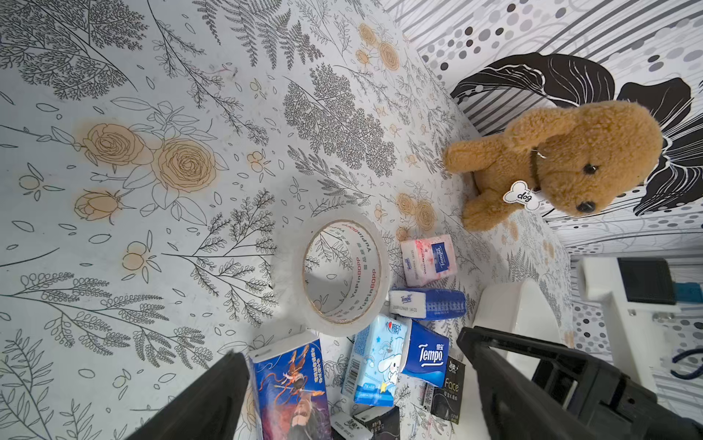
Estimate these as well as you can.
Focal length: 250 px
The distance between the lens and the translucent tape roll near 330,268 is 24.9 cm.
In the pointing direction, the distance still to close between the jaws and the pink packet near 428,254 is 18.6 cm.
The TCP must translate sideways to align with the pink packet near 428,254, by 8.7 cm to the right.
Relative to my fingers, the translucent tape roll near 330,268 is on my left.
